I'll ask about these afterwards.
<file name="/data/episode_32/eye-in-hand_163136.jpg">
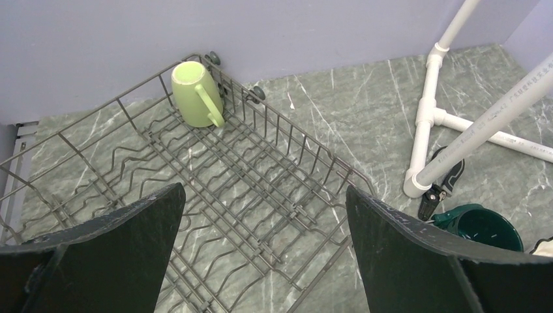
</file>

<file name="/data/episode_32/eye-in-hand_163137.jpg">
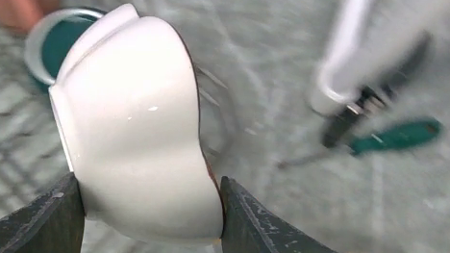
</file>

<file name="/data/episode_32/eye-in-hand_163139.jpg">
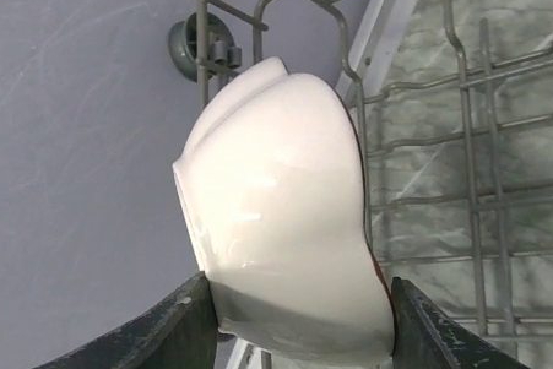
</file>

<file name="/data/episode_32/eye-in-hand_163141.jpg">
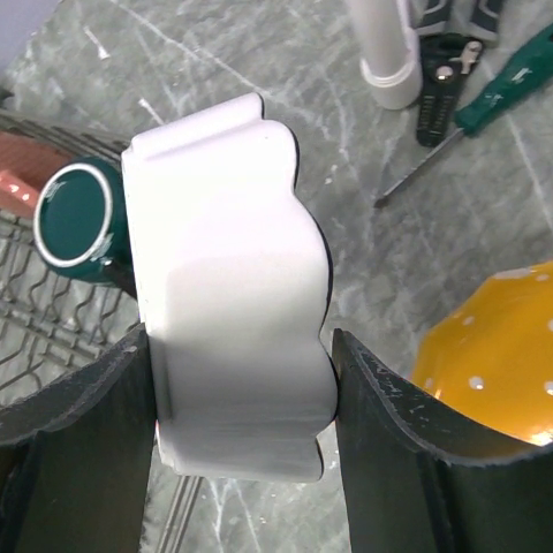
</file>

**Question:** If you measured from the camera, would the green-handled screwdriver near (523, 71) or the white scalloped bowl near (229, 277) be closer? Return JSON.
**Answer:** {"estimate": "white scalloped bowl"}

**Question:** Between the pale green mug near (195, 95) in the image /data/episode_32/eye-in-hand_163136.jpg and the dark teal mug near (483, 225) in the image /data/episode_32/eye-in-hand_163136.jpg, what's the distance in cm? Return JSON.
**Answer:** {"estimate_cm": 50.1}

